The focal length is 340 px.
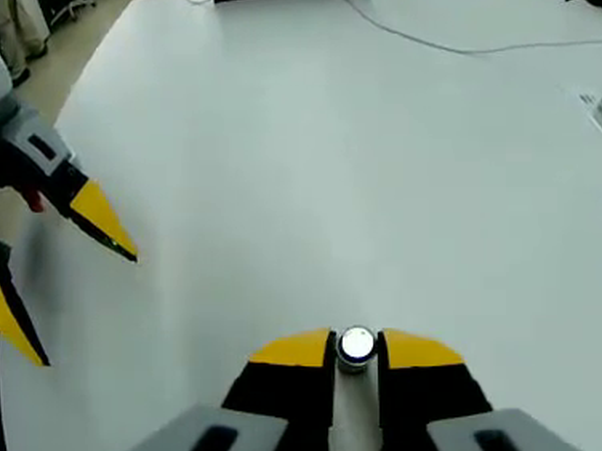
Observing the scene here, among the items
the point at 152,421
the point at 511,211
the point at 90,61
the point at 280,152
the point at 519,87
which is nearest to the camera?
the point at 152,421

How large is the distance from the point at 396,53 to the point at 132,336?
0.340 metres

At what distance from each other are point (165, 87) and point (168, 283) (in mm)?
211

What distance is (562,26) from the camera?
354 mm

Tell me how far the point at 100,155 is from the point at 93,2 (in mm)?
3978

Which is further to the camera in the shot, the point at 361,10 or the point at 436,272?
the point at 361,10

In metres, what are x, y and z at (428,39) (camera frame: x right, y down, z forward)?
(0.140, -0.210, 0.320)

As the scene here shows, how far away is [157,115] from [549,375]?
357 millimetres

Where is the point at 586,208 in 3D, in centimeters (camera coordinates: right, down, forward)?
(21.6, -0.4, 19.1)

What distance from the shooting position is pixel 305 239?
0.673 feet

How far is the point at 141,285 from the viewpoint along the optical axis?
197mm

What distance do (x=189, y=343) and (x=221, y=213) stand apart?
87 mm

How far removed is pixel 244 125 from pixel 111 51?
0.289 meters

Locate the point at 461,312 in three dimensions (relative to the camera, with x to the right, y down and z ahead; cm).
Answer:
(8.8, 5.2, 17.1)

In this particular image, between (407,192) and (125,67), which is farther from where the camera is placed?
(125,67)

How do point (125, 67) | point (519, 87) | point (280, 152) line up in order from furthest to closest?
point (125, 67), point (519, 87), point (280, 152)

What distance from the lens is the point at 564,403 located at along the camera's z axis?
0.130m

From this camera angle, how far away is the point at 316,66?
0.299m

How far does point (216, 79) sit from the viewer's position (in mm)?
302

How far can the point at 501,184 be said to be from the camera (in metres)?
0.211

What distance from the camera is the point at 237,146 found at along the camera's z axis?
0.251m

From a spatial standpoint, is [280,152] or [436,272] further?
[280,152]

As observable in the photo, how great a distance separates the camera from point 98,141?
0.888 ft
